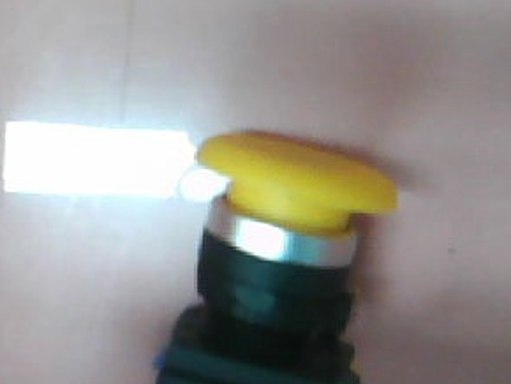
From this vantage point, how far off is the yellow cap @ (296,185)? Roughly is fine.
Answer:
150 mm
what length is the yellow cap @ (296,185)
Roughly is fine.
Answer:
36 mm
